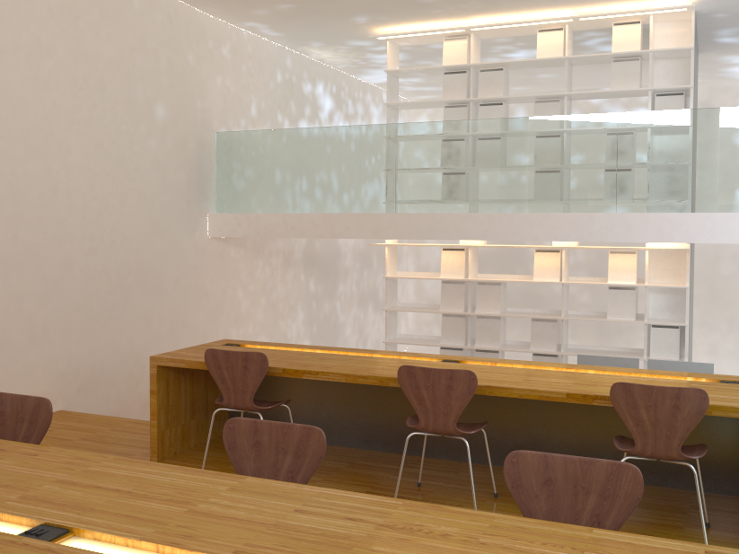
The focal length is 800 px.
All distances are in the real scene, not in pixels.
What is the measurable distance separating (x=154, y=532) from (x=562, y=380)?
2434 millimetres

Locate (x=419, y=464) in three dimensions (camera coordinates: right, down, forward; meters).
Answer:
(0.28, 1.06, 4.54)

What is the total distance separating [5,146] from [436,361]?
320cm

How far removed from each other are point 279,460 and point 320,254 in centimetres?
701

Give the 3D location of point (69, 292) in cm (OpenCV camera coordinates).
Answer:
(-220, 11, 586)

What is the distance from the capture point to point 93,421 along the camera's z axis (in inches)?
216

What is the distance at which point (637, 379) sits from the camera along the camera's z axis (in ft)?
12.9

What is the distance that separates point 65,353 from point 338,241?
15.4 ft

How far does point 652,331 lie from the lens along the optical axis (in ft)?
23.5

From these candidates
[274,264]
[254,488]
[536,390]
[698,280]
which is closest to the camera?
[254,488]

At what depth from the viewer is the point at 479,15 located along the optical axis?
7.31m

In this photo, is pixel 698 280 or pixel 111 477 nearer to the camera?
pixel 111 477

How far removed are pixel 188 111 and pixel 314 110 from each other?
8.23ft

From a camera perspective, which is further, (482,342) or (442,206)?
(482,342)

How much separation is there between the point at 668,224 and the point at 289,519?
462 centimetres

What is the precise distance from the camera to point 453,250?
309 inches

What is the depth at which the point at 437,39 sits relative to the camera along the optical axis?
7.88 metres

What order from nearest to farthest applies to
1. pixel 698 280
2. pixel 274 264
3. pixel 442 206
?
pixel 442 206
pixel 274 264
pixel 698 280

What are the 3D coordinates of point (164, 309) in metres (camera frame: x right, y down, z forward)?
(-1.77, 0.28, 6.89)

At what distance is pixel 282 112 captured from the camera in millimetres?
8648

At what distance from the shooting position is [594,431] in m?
4.29

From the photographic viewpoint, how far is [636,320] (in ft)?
23.4

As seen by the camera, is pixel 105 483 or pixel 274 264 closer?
pixel 105 483
